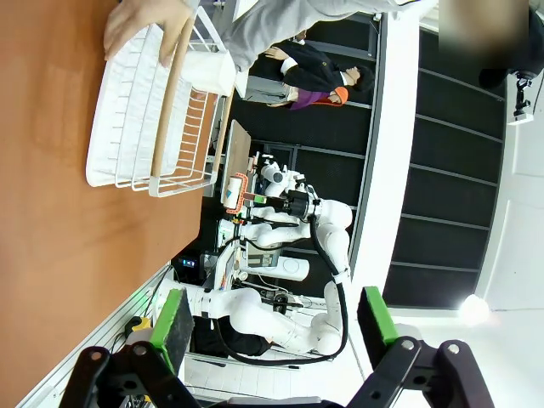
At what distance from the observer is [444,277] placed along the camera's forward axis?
12.912ft

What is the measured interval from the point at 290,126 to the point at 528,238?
3.396 meters

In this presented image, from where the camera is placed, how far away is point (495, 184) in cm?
364.7

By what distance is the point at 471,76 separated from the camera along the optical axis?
3.429 metres

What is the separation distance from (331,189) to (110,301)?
11.893 ft

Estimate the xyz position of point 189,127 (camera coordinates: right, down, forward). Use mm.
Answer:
(-260, -256, 934)

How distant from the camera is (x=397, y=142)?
3.589 metres

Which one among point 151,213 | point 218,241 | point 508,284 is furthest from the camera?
point 508,284

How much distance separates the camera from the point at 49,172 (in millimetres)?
342

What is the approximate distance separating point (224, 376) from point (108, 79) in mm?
2927

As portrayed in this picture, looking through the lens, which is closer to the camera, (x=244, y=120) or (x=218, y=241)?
(x=218, y=241)

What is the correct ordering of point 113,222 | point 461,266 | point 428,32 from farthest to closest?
point 461,266 > point 428,32 > point 113,222

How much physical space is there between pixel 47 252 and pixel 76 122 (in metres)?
0.194

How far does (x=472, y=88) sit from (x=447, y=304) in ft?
10.472

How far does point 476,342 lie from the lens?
10.135 ft

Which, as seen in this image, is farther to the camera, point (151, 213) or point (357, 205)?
point (357, 205)

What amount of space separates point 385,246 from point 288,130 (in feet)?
6.468

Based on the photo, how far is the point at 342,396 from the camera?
256.0cm

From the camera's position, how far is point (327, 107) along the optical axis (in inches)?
148.51

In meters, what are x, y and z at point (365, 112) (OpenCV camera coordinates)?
(1.208, -1.242, 3.742)

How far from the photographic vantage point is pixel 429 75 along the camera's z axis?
11.449 ft

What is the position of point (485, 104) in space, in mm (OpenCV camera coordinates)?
(3051, -1477, 3474)
